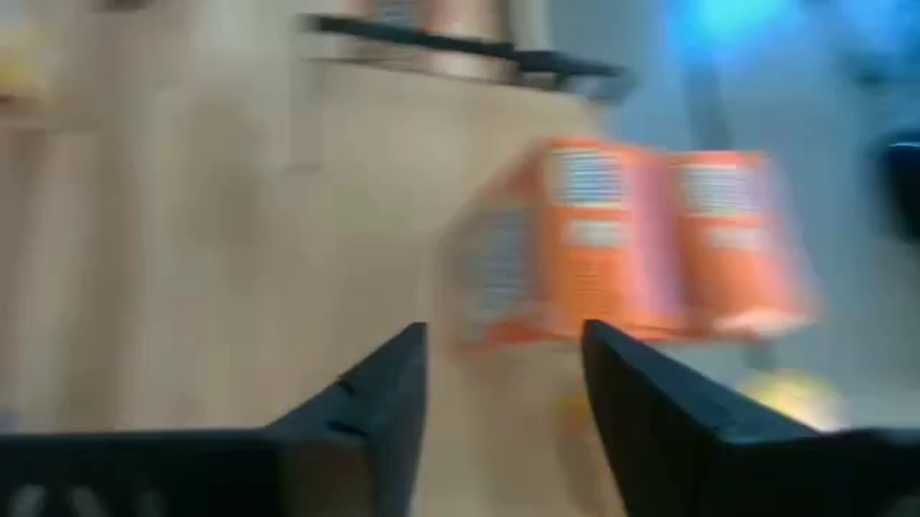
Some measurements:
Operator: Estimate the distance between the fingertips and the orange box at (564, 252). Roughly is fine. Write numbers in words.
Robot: Six centimetres.
